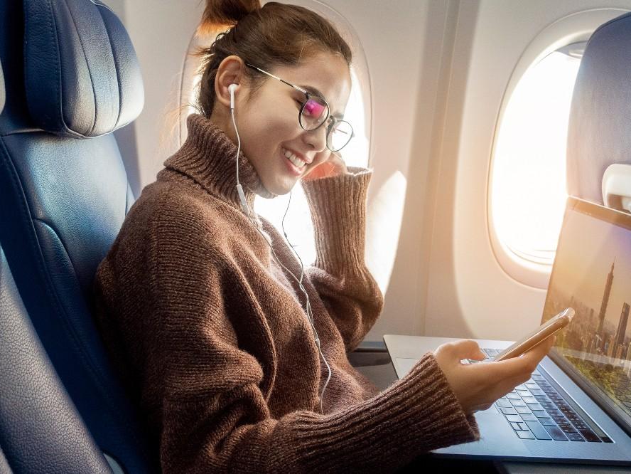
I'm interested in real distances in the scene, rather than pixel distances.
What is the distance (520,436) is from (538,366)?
0.35 m

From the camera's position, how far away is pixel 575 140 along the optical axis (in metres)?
1.28

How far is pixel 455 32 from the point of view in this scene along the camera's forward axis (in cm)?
172

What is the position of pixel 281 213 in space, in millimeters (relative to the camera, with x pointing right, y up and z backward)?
(-109, 78, -1921)

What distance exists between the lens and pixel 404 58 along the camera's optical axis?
1740 mm

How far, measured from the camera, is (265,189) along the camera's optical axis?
124cm

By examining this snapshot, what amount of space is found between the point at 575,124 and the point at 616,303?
43 centimetres

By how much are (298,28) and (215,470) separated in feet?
2.76

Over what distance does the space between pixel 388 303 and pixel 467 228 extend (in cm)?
37

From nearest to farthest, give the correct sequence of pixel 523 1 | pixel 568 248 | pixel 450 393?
pixel 450 393, pixel 568 248, pixel 523 1

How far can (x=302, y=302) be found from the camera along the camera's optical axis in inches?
54.3

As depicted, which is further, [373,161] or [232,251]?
[373,161]

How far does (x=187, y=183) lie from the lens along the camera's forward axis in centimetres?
109

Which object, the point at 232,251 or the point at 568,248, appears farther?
the point at 568,248

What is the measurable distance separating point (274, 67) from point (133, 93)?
0.92ft

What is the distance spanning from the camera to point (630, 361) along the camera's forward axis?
38.7 inches

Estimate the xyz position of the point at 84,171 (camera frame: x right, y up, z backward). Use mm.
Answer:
(-416, 119, -1082)

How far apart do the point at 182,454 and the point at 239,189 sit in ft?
1.60

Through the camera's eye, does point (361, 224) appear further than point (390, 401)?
Yes

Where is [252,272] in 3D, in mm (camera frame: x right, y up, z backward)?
(-109, -62, -1031)

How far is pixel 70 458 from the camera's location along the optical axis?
742 millimetres

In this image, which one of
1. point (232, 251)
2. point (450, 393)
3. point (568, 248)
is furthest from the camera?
point (568, 248)

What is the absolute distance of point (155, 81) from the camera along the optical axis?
1.72 meters
